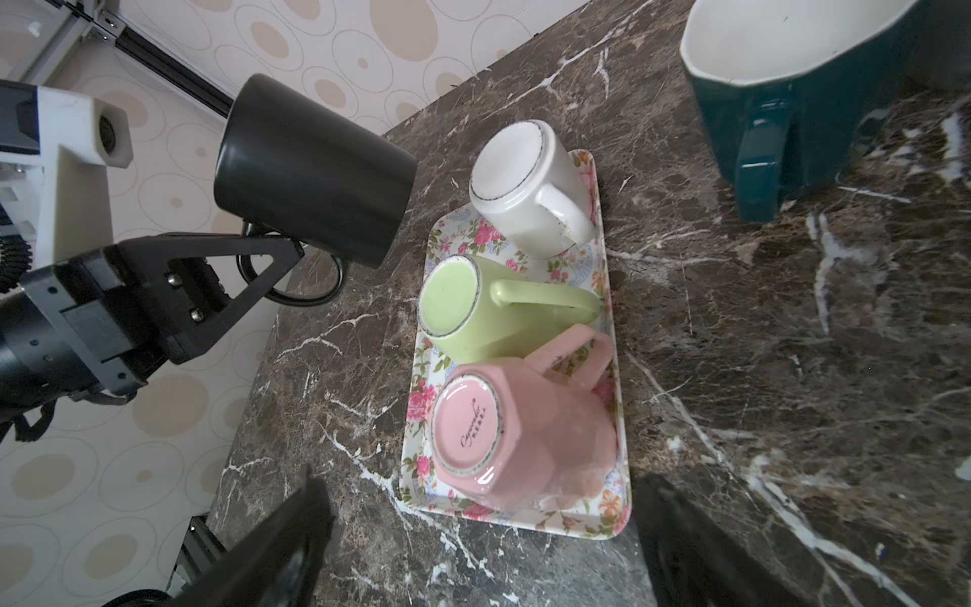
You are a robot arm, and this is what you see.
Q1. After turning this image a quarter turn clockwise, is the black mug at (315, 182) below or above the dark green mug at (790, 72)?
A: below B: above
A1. B

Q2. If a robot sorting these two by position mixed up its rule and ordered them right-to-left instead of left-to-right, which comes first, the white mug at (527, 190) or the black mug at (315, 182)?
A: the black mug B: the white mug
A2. B

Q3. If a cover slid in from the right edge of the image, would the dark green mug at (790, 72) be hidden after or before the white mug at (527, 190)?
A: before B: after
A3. A

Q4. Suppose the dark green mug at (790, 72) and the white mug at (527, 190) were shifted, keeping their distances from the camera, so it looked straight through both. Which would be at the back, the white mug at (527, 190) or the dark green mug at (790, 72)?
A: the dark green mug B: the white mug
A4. B

